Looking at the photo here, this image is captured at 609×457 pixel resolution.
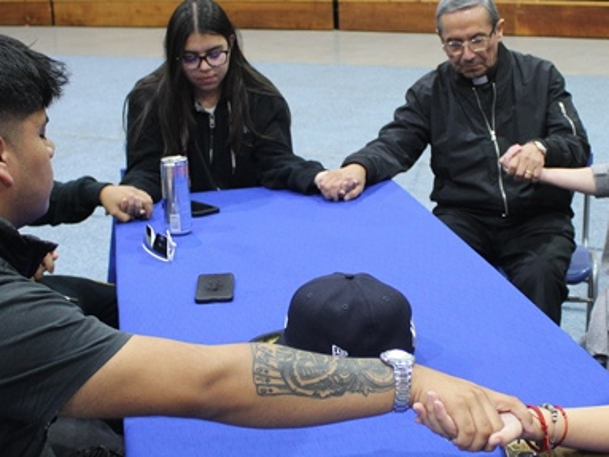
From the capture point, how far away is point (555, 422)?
1.39 m

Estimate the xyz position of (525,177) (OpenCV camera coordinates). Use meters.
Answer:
(0.64, -0.15, 2.81)

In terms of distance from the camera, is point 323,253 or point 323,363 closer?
point 323,363

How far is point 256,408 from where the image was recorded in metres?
1.34

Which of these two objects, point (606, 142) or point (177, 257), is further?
point (606, 142)

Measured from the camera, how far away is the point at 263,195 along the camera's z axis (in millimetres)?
2981

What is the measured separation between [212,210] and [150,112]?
478mm

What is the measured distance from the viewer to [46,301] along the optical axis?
126cm

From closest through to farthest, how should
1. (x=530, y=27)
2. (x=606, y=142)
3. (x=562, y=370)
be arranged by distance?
(x=562, y=370) < (x=606, y=142) < (x=530, y=27)

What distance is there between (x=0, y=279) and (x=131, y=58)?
885 centimetres

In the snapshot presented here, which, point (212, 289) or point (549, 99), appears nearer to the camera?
point (212, 289)

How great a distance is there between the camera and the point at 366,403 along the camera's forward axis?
1383 mm

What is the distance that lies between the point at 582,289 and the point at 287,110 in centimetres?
137

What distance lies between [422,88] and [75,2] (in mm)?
10569

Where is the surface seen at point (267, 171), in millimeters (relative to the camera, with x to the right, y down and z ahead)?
(-115, -182, 3124)

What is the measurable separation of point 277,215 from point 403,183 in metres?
2.56

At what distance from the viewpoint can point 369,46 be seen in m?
9.89

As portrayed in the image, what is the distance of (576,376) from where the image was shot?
5.33ft

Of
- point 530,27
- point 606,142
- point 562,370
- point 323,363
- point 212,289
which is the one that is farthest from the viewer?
point 530,27

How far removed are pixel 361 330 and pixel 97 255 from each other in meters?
2.93

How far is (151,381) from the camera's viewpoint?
1272 mm

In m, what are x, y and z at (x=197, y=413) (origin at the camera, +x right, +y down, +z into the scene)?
(-0.14, 0.25, 1.33)

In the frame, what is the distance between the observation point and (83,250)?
4448 mm
